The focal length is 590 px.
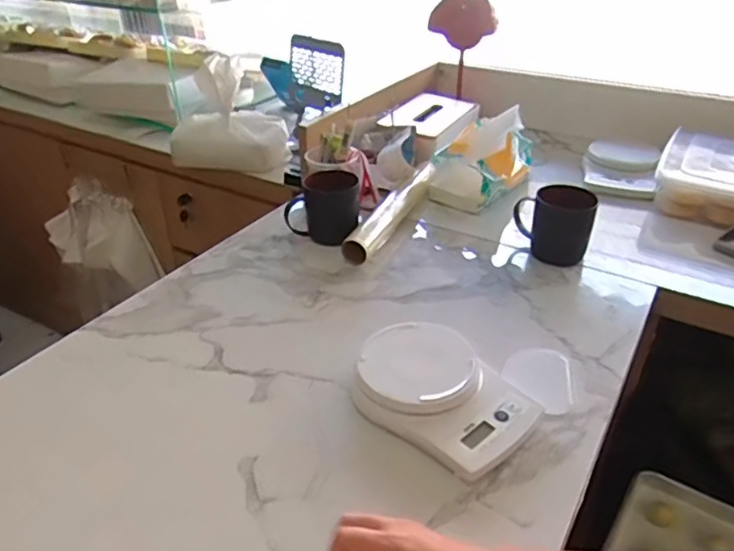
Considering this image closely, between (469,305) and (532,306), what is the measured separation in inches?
3.14

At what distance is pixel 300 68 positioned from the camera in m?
1.262

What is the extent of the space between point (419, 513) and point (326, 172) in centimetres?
54.4

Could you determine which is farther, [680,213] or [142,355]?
[680,213]

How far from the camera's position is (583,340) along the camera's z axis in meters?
0.693

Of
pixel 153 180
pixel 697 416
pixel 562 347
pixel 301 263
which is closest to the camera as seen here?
pixel 562 347

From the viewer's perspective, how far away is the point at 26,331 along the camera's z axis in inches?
76.16

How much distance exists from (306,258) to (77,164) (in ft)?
2.760

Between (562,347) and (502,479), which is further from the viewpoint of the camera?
(562,347)

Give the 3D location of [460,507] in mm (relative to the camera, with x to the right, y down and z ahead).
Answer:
(82, 203, 514)

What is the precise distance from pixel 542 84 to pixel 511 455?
2.774ft

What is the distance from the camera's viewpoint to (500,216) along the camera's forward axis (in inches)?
45.22

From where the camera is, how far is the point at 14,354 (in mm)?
1821

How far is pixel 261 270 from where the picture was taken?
32.60 inches

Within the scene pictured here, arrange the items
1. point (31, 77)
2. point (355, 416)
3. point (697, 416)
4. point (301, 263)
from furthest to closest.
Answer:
point (31, 77)
point (697, 416)
point (301, 263)
point (355, 416)

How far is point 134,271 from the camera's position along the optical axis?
138.1 centimetres

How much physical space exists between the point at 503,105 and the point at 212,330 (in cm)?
85.0

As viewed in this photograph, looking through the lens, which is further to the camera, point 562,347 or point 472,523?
point 562,347

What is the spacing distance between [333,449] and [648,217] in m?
0.674

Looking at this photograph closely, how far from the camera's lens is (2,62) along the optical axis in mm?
1515

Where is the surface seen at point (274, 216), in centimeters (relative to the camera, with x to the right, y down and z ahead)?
(-14.5, -9.3, 91.8)

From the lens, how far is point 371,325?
28.87 inches

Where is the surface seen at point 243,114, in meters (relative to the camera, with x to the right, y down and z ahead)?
(-0.244, -0.317, 1.157)
